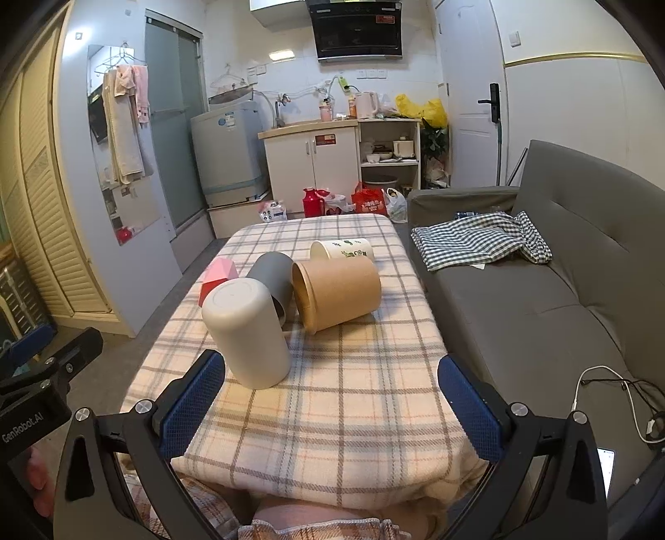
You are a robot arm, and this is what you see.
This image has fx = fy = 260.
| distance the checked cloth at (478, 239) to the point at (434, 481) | 33.3 inches |
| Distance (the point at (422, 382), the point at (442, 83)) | 95.5 inches |
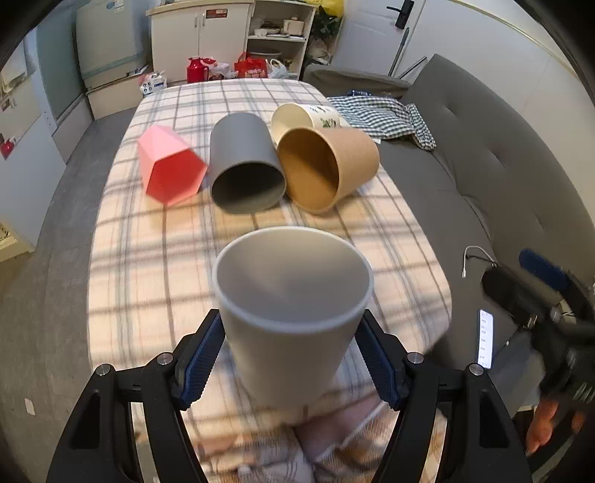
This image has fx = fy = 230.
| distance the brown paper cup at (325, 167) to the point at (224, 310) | 9.5 inches |
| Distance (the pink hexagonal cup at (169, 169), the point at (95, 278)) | 5.2 inches |
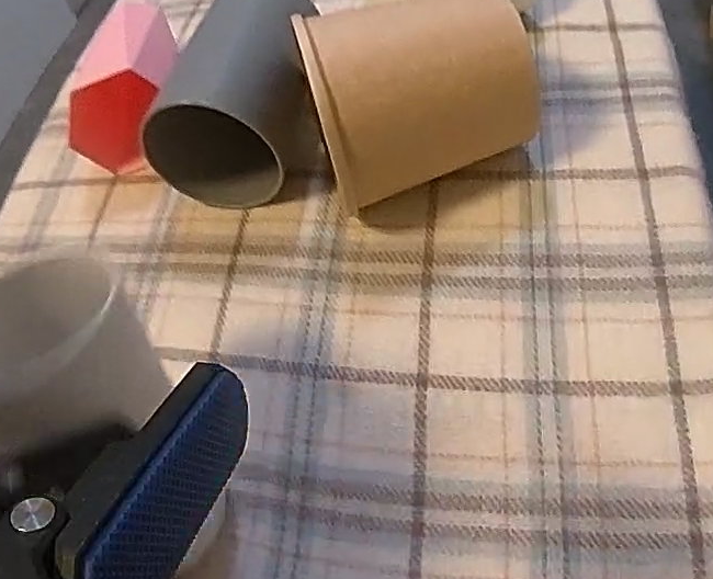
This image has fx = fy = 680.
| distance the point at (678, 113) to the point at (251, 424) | 9.3 inches |
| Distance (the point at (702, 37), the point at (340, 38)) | 36.3 inches |
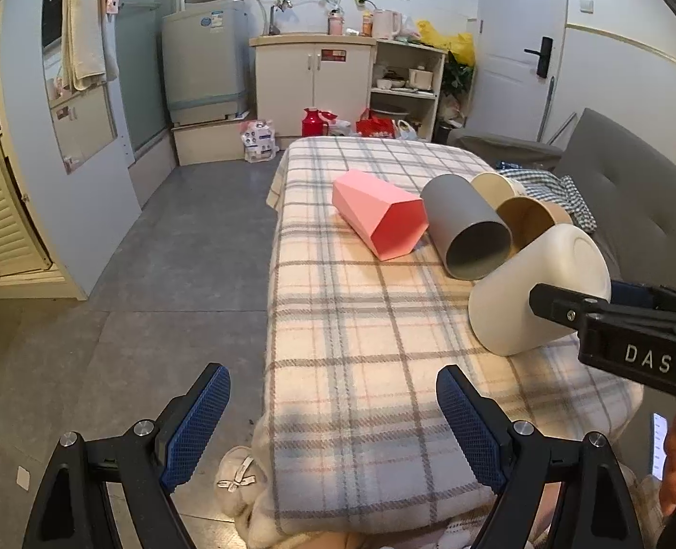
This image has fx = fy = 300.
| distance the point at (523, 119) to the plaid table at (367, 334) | 68.7 inches |
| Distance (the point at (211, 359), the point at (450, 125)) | 85.6 inches |
